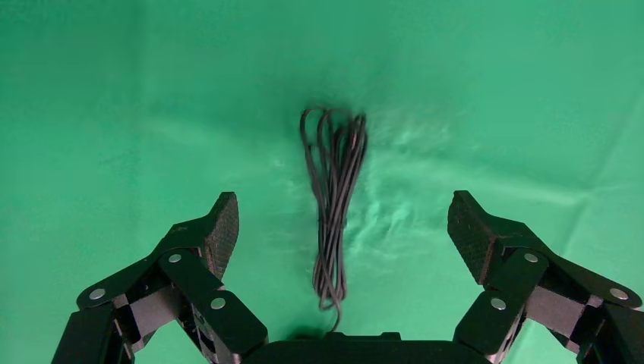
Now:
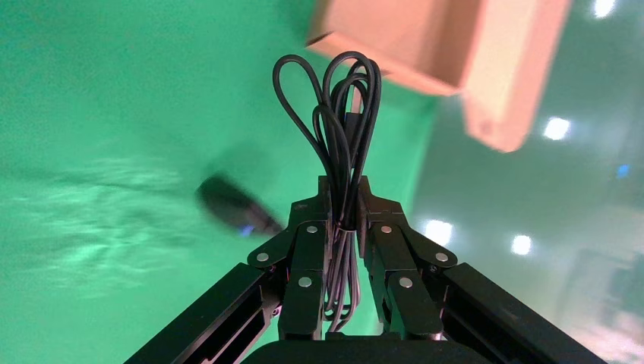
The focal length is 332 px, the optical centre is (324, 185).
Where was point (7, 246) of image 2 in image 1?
[265, 200]
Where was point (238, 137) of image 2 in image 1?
[546, 37]
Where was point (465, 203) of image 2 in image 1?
out of view
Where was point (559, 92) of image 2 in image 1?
out of view
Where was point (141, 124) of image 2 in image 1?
[423, 21]
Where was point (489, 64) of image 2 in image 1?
out of view
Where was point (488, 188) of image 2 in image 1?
out of view
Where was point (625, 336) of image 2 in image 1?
out of view
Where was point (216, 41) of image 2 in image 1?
out of view
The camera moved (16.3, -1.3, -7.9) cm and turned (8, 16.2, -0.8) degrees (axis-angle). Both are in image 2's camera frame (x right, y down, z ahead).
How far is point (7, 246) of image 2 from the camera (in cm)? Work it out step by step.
Match in image 1: (265, 200)
Lens distortion: small
Without the rotation = (265, 200) rotated by (-8, -16.2, 0.8) degrees = (157, 250)
Disparity in x = 157 - 7 = 150 px
Pixels from centre = 157 - 324 = -167 px
Depth = (focal length * move right - pixels from centre * move ahead) / disparity = (332 * 16.3 - (-167) * (-7.9)) / 150 = (5411.6 - 1319.3) / 150 = 4092.3 / 150 = 27.3 cm
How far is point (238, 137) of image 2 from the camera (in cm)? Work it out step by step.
Match in image 1: (546, 37)
Lens distortion: small
Without the rotation = (546, 37) rotated by (-8, -16.2, 0.8) degrees = (424, 106)
Disparity in x = 424 - 238 = 186 px
Pixels from centre = 424 - 324 = 100 px
Depth = (focal length * move right - pixels from centre * move ahead) / disparity = (332 * 16.3 - 100 * (-7.9)) / 186 = (5411.6 - (-790)) / 186 = 6201.6 / 186 = 33.3 cm
